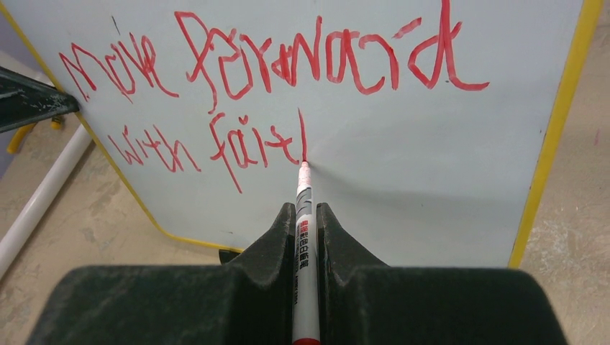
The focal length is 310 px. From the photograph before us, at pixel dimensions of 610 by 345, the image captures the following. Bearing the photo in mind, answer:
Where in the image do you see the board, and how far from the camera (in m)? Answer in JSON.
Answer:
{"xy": [431, 166], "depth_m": 0.181}

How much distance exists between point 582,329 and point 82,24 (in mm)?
415

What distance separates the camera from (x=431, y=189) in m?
0.191

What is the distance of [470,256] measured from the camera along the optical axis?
21.6 centimetres

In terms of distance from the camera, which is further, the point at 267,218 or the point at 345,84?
the point at 267,218

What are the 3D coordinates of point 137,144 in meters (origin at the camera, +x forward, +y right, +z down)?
(0.269, -0.150, -0.028)

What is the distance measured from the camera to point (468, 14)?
0.130 m

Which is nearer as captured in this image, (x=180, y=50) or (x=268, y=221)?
(x=180, y=50)

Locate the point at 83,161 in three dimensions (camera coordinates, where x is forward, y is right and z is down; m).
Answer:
(0.507, -0.372, -0.025)

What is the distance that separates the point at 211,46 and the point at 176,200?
0.174 meters

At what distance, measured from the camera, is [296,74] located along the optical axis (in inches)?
6.88

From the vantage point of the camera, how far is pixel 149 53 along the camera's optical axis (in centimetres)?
20.2

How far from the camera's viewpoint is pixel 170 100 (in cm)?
22.2

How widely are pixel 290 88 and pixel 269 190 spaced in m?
0.093

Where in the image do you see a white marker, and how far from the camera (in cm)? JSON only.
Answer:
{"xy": [305, 223], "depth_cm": 11.4}

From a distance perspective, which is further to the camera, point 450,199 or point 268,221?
point 268,221

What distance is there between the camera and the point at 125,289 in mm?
33

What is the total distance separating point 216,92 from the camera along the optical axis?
0.665 feet

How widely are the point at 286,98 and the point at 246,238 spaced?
16.9 cm
